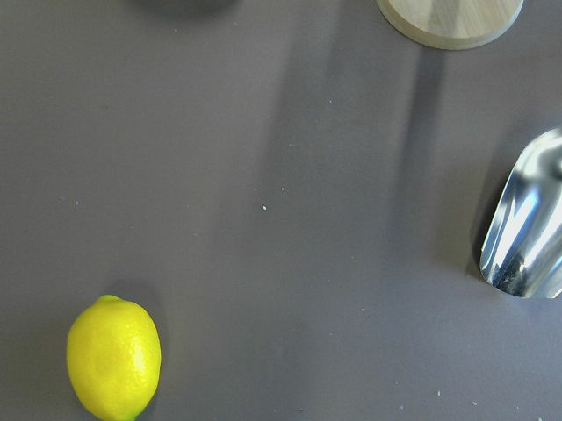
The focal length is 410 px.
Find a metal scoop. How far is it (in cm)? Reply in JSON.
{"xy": [527, 219], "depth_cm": 33.1}
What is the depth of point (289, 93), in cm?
38.4
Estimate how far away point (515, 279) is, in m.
0.331
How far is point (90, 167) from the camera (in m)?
0.368
